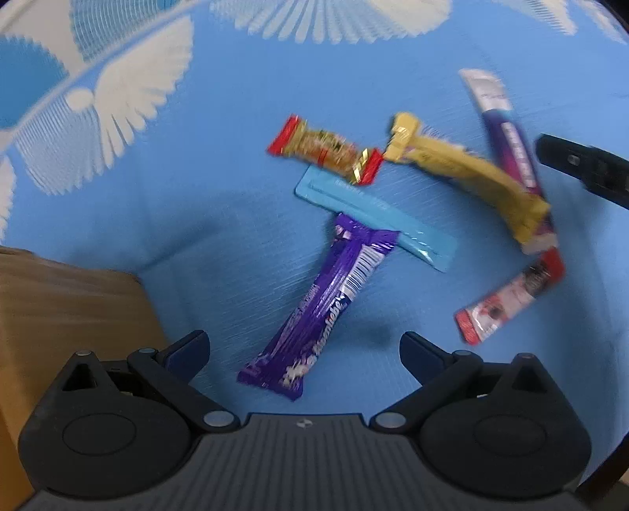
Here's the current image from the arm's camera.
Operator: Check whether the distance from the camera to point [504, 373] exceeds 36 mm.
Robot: Yep.
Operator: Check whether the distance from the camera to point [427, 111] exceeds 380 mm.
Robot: Nope.
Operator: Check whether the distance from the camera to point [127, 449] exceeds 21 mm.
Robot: Yep.
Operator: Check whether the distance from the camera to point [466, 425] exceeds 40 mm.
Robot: Yep.
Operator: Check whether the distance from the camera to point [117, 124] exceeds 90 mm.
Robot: Yep.
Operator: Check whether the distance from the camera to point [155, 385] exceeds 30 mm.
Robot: Yep.
